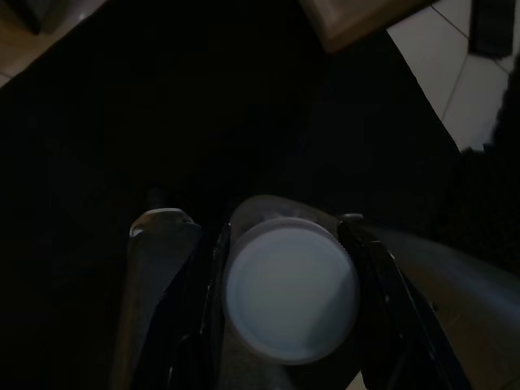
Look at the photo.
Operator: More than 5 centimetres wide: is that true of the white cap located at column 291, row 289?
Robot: No.
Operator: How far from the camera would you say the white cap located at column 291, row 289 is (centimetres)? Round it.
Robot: Roughly 8 centimetres from the viewpoint.
